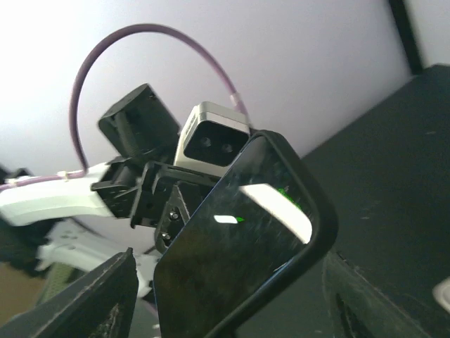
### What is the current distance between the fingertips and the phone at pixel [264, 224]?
About 3 cm straight-line.

